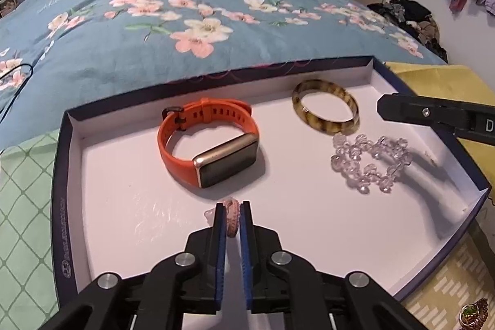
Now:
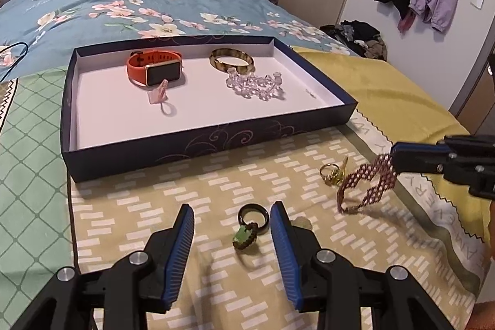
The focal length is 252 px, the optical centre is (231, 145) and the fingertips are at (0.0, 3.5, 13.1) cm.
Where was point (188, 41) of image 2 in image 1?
[257, 74]
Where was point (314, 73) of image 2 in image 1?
[439, 130]
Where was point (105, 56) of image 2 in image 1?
[119, 116]
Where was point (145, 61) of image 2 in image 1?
[189, 121]
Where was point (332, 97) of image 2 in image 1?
[461, 173]
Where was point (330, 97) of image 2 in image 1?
[458, 172]
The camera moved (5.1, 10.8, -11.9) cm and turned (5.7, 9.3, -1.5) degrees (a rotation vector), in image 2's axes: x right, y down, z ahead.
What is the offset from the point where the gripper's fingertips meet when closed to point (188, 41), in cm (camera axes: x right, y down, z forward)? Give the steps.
In image 1: (257, 74)
Lens distortion: too large to triangulate
Estimated depth ≈ 32.2 cm
Right of the camera ≈ -5.9 cm
Down from the camera ≈ -14.3 cm
Offset = (right, down, depth) - fingertips = (-5.9, -14.3, 32.2) - (0.0, 3.5, 13.1) = (-5.9, -17.8, 19.1) cm
Between the fingers? no
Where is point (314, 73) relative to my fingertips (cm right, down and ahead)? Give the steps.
In image 1: (439, 130)
Lens distortion: large, but it has little effect on this depth
Corrected for the turn = (439, 130) rotated by (-5.7, -9.3, 1.5) degrees = (378, 160)
Disparity in y = 160 - 73 = 87 px
Pixels from centre = 160 - 145 = 15 px
Depth = (focal length · move down - pixels from centre · move ahead) / disparity = (252 · 10.8 - 15 · (-11.9)) / 87 = (2721.6 - (-178.5)) / 87 = 2900.1 / 87 = 33.3 cm
Right of the camera ≈ 11.8 cm
Down from the camera ≈ -10.2 cm
Offset = (right, down, depth) - fingertips = (11.8, -10.2, 33.3) - (0.0, 3.5, 13.1) = (11.8, -13.7, 20.2) cm
Between the fingers? no
